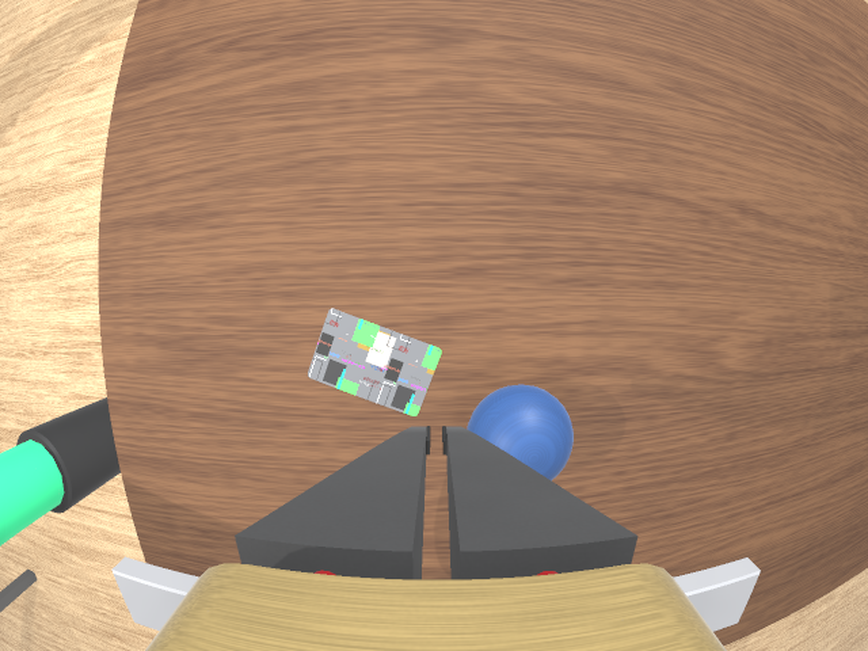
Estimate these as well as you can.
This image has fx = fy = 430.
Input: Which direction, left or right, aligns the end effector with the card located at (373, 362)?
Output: Left.
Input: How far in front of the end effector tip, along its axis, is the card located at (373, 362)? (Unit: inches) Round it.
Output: Around 5 in.
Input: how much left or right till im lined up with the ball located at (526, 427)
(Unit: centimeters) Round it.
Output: Right 5 cm.
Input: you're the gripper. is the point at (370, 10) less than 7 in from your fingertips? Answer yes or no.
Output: No.
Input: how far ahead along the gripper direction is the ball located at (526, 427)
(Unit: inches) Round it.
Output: Around 3 in.
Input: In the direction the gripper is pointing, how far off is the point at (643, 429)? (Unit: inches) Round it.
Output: Around 6 in.
